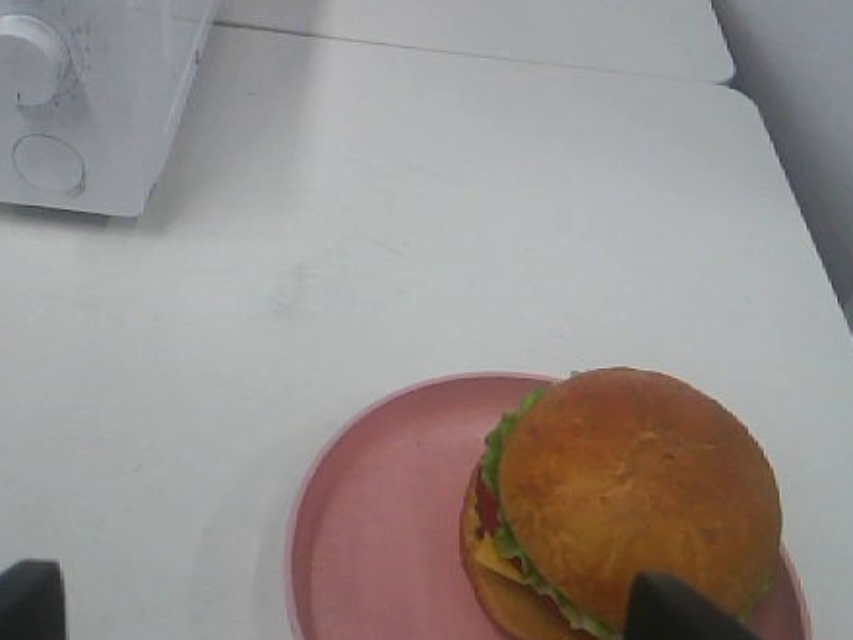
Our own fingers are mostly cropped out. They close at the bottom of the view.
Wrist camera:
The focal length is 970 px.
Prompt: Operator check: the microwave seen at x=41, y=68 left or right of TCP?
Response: left

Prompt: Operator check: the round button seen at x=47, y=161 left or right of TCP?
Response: left

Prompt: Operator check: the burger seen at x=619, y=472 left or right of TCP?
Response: right

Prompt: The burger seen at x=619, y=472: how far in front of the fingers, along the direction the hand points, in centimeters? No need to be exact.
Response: 19 centimeters

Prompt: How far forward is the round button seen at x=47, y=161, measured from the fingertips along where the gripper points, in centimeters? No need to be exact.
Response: 40 centimeters

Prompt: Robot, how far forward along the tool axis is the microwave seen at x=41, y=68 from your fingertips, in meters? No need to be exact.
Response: 0.36 meters

